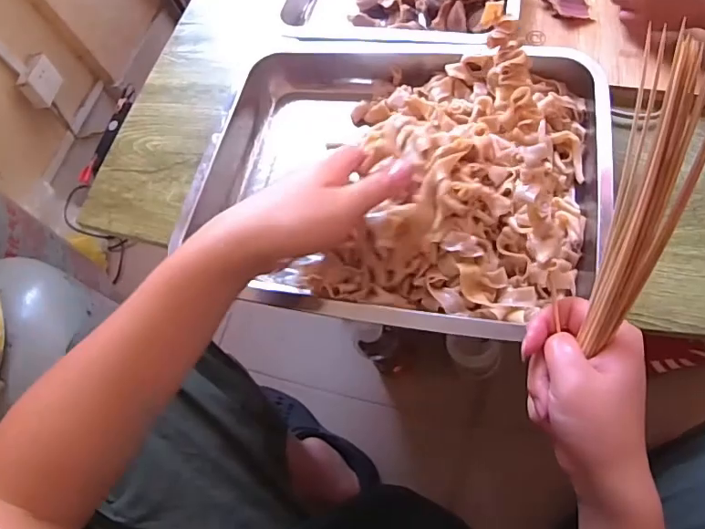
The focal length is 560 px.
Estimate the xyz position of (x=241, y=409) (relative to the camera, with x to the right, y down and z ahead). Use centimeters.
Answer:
(-10.6, 14.7, 54.0)

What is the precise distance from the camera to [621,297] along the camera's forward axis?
29.5cm

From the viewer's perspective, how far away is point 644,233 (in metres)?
0.276

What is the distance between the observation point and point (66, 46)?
1075 mm

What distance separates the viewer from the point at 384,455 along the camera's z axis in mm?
933

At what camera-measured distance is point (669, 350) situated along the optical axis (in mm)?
779

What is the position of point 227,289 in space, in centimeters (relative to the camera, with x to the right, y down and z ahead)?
(-8.0, 1.7, 35.6)

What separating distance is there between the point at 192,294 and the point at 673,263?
1.195 ft

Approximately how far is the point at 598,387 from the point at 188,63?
556 mm

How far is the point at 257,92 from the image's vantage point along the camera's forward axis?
523mm

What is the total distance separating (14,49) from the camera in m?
0.955

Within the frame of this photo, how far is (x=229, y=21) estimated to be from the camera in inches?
24.01

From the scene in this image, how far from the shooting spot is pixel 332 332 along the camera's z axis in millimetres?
1184

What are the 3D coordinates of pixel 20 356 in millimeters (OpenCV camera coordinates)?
(-354, 116, 531)

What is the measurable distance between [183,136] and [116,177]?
0.309 ft
